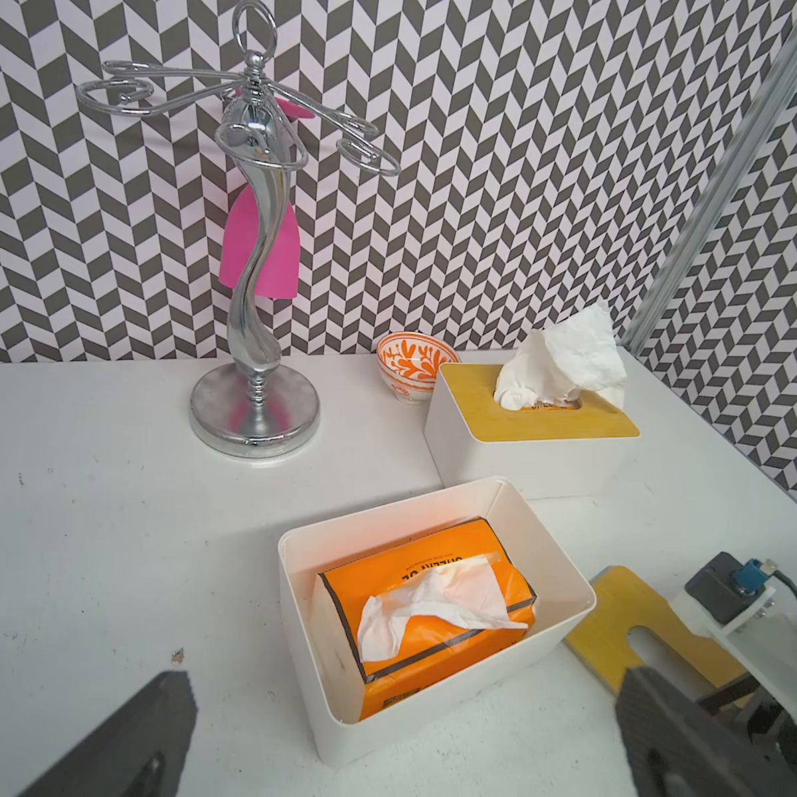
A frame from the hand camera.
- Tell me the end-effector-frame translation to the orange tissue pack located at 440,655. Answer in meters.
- right by 0.037m, down by 0.181m, forward by 0.146m
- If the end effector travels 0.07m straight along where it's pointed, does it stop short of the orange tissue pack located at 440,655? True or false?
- true
